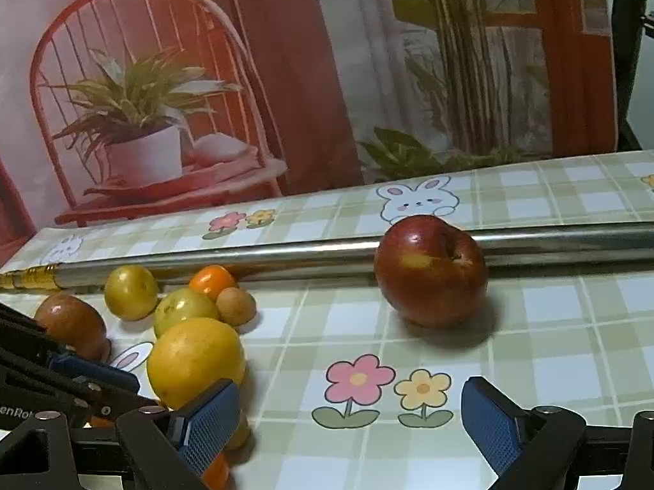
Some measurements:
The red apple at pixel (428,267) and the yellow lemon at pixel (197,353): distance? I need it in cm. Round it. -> Looks like 14 cm.
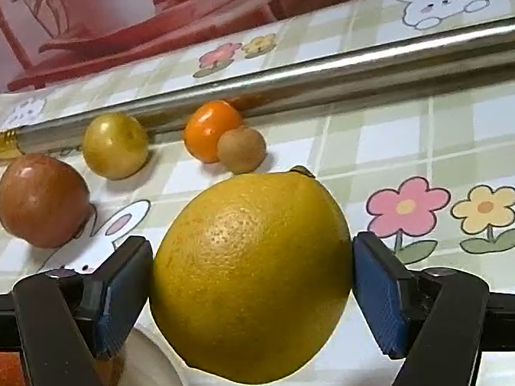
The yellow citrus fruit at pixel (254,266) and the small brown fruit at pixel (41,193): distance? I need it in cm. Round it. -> Looks like 26 cm.
